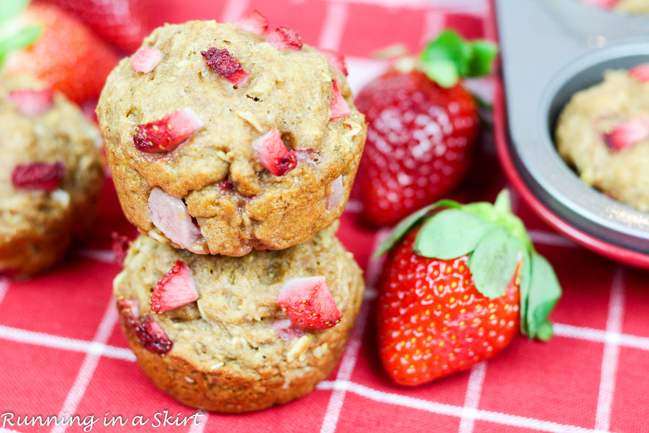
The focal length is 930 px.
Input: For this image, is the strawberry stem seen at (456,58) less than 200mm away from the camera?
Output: no
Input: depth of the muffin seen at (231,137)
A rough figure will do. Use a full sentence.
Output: The z-distance from the camera to the muffin seen at (231,137) is 209mm.
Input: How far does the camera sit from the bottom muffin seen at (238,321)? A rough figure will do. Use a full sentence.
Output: The depth of the bottom muffin seen at (238,321) is 237mm.
